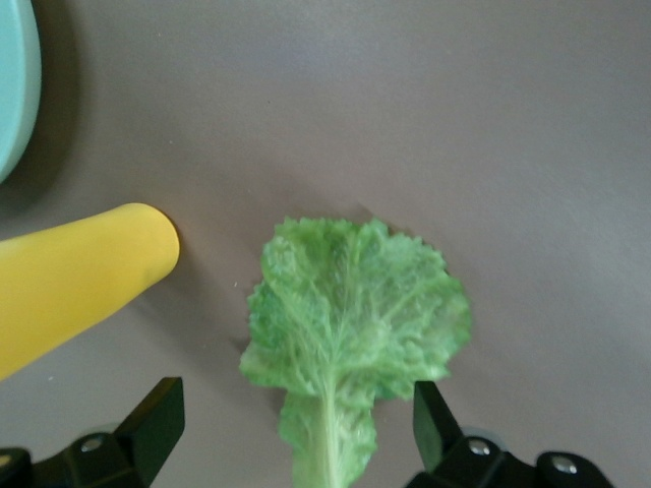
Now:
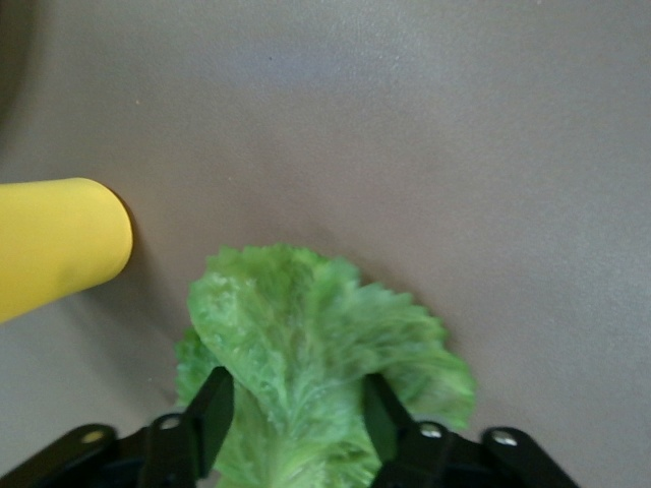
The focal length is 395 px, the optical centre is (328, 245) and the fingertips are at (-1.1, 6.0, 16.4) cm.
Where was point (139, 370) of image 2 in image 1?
[195, 341]
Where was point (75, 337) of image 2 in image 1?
[142, 324]
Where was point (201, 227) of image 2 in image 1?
[232, 227]
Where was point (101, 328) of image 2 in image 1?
[161, 314]
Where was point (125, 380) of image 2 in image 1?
[184, 350]
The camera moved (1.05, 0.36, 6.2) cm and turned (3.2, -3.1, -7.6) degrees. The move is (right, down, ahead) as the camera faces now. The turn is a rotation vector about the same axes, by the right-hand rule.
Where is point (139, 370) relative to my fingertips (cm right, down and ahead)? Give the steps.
Match in image 1: (195, 341)
Lens distortion: small
Without the rotation = (195, 341) rotated by (-3.2, 3.1, 7.6) degrees = (204, 346)
Shift in x = 204 - 139 = 65 px
Pixels from centre = 204 - 328 = -124 px
Depth = (focal length · move right - pixels from centre · move ahead) / shift = (395 · 1.05 - (-124) · 6.2) / 65 = (414.75 - (-768.8)) / 65 = 1183.55 / 65 = 18.2 cm
Right of the camera = (x - centre x) · depth / focal length = (139 - 328) · 18.2 / 395 = -8.7 cm
Down from the camera = (y - centre y) · depth / focal length = (370 - 245) · 18.2 / 395 = 5.8 cm
Offset = (right, down, depth) - fingertips = (-8.7, 5.8, 18.2) - (-1.1, 6.0, 16.4) = (-7.6, -0.2, 1.8) cm
Would closing now pinch that exact spot? no
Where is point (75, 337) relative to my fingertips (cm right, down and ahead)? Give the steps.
Match in image 1: (142, 324)
Lens distortion: small
Without the rotation = (142, 324) rotated by (-3.2, 3.1, 7.6) degrees = (156, 321)
Shift in x = 156 - 75 = 81 px
Pixels from centre = 156 - 328 = -172 px
Depth = (focal length · move right - pixels from centre · move ahead) / shift = (395 · 1.05 - (-172) · 6.2) / 81 = (414.75 - (-1066.4)) / 81 = 1481.15 / 81 = 18.3 cm
Right of the camera = (x - centre x) · depth / focal length = (75 - 328) · 18.3 / 395 = -11.7 cm
Down from the camera = (y - centre y) · depth / focal length = (337 - 245) · 18.3 / 395 = 4.3 cm
Offset = (right, down, depth) - fingertips = (-11.7, 4.3, 18.3) - (-1.1, 6.0, 16.4) = (-10.6, -1.7, 1.9) cm
Would closing now pinch that exact spot? no
